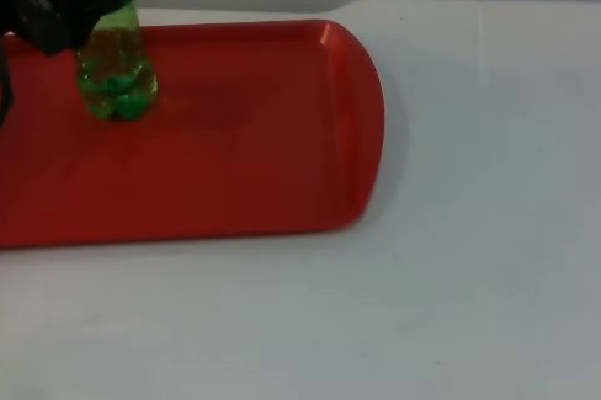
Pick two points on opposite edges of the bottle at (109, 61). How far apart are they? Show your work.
True size ≈ 5.3 cm
Endpoints: (77, 70), (144, 52)
Size in pixels = √((144 - 77)² + (70 - 52)²) = 69 px
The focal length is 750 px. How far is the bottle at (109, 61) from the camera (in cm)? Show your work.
Depth = focal length · true size / size in pixels = 750 · 5.3 / 69 = 57.6 cm
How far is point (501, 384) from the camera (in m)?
0.449
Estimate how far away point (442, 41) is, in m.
0.677
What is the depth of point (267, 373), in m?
0.459
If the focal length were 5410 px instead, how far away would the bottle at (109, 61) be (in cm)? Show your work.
Depth = focal length · true size / size in pixels = 5410 · 5.3 / 69 = 415.6 cm
